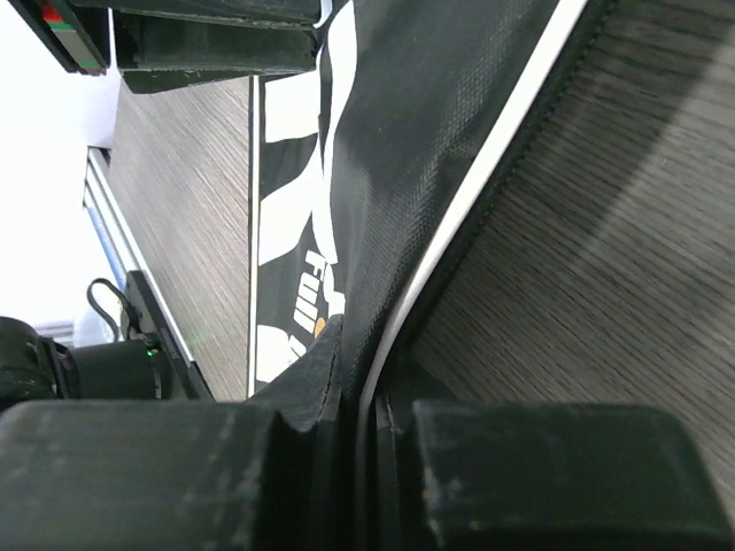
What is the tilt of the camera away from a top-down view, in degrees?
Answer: 47
